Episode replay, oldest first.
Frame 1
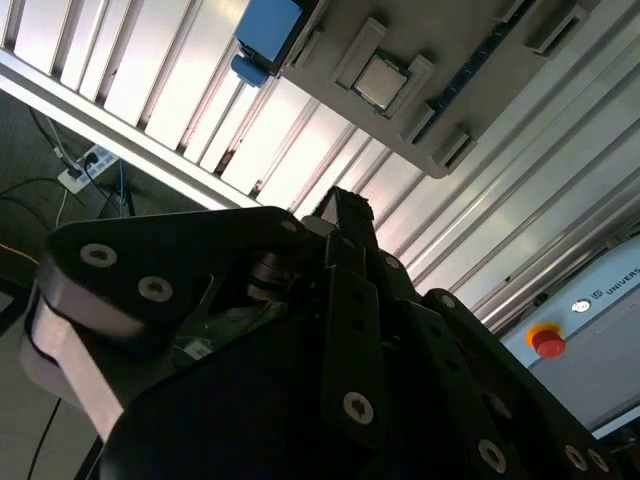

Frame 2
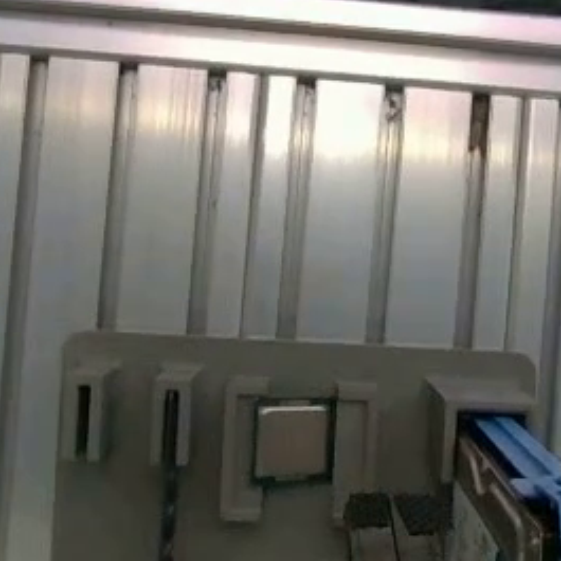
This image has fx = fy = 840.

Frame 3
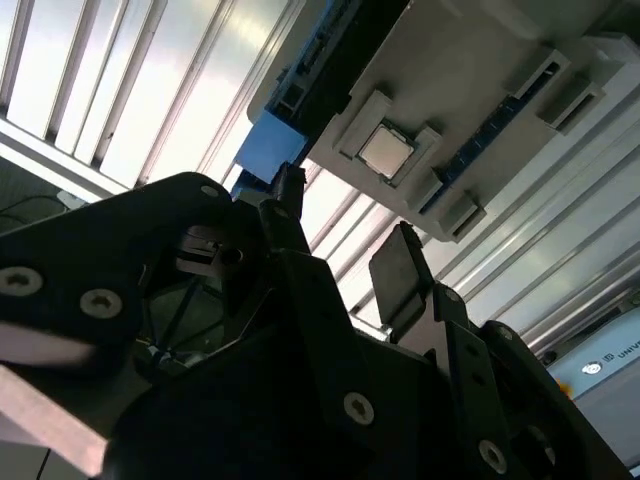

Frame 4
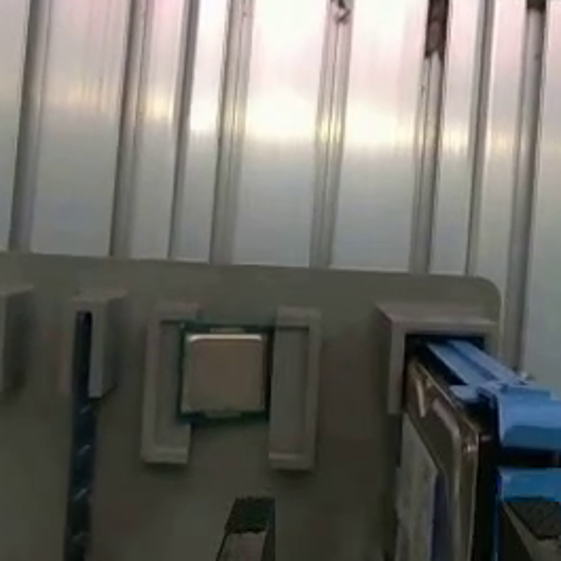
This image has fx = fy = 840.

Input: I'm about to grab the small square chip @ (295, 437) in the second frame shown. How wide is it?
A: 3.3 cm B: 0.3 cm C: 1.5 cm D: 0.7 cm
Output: A
